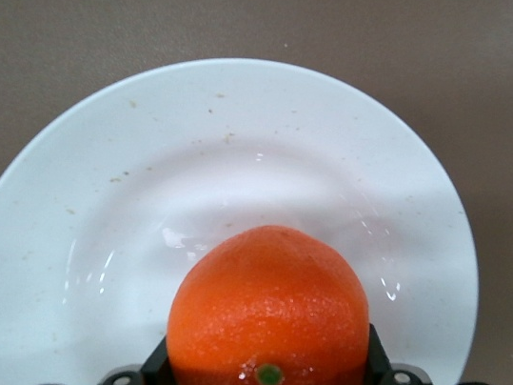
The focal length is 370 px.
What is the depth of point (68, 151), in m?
0.145
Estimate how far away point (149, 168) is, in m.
0.163
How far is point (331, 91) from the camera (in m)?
0.157
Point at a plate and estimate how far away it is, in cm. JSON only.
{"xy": [188, 154], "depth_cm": 16.5}
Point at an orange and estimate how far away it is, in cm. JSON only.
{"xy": [268, 333], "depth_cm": 11.0}
